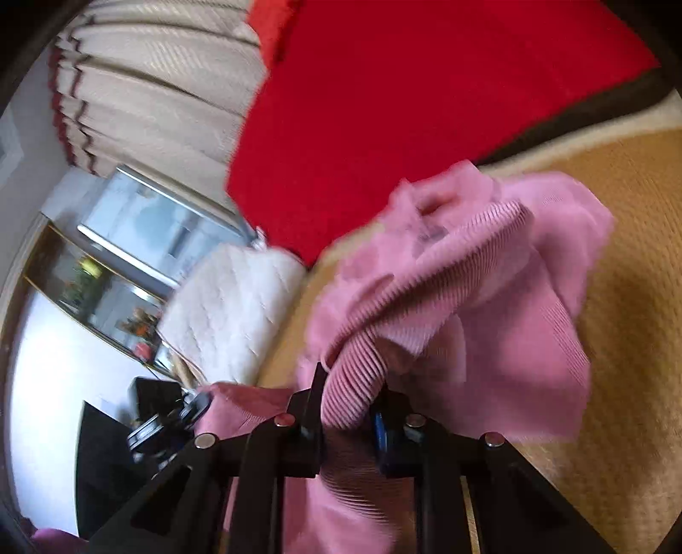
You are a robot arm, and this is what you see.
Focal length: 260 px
distance from camera to the white quilted cushion ... 81.8 centimeters
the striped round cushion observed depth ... Can't see any striped round cushion
